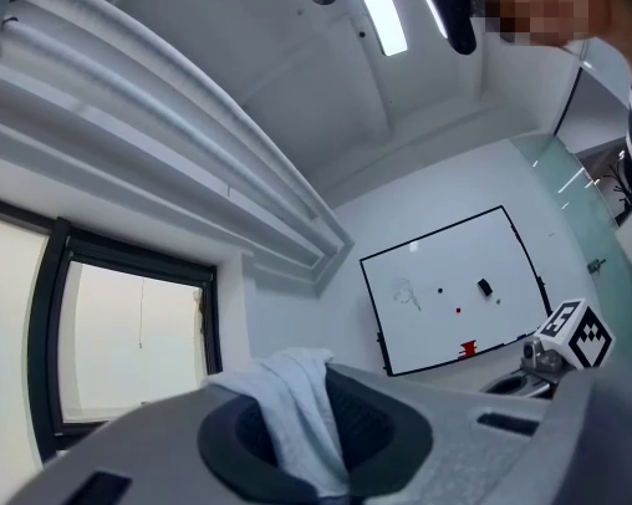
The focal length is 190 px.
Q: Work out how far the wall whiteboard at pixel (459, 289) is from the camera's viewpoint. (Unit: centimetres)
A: 110 centimetres
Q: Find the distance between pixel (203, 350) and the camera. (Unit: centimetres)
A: 92 centimetres
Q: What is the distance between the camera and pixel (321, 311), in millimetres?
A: 1855 millimetres
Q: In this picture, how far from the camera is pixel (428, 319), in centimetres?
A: 114 centimetres
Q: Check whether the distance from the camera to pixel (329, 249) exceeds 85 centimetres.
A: Yes
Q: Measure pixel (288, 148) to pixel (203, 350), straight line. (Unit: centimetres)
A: 230 centimetres
